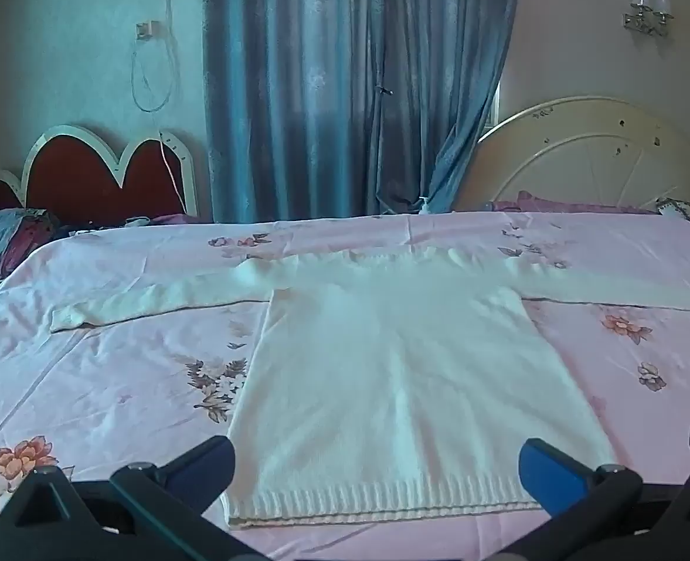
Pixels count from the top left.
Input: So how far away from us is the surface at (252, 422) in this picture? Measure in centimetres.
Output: I'd estimate 39.7 centimetres.
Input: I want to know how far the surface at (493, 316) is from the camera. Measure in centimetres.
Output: That's 56.9 centimetres.
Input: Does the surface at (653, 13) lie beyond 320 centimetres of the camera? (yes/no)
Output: No
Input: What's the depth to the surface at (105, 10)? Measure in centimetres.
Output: I'd say 164.8 centimetres.
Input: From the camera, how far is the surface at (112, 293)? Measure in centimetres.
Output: 68.5 centimetres, roughly.
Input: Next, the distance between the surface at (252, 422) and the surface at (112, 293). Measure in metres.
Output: ~0.444 metres
